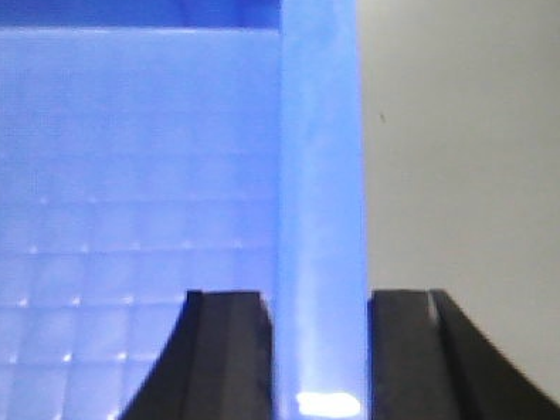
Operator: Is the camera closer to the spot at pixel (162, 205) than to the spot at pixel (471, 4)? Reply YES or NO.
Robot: YES
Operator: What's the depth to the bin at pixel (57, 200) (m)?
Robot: About 0.300 metres
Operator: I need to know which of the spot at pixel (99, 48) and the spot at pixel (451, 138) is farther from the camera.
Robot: The spot at pixel (451, 138)
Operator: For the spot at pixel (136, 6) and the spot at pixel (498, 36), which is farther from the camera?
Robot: The spot at pixel (498, 36)
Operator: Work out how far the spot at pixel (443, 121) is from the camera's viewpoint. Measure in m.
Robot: About 1.397 metres
